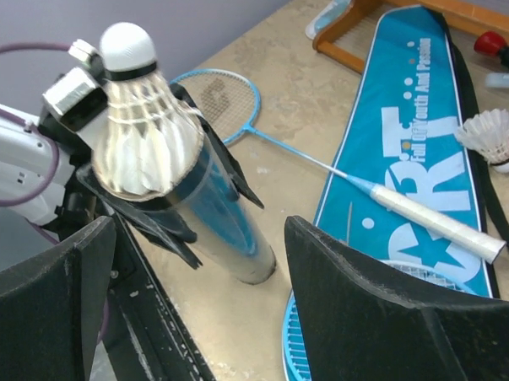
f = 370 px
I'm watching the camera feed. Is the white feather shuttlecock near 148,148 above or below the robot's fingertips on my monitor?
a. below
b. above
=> b
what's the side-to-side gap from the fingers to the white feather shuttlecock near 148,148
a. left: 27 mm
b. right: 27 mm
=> a
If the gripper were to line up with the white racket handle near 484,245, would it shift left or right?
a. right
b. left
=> a
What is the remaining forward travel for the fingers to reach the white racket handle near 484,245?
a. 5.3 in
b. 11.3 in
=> a
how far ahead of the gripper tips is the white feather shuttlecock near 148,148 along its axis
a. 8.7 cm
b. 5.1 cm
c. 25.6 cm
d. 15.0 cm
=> b
